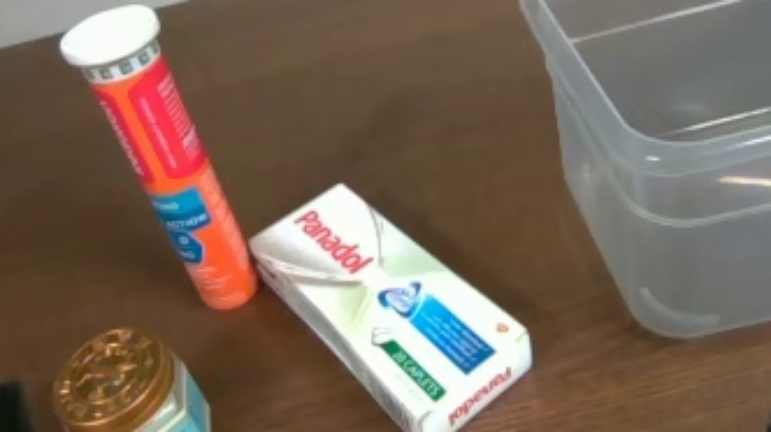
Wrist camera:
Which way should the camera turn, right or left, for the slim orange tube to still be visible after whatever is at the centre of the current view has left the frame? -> left
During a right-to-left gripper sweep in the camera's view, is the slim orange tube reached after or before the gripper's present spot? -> after
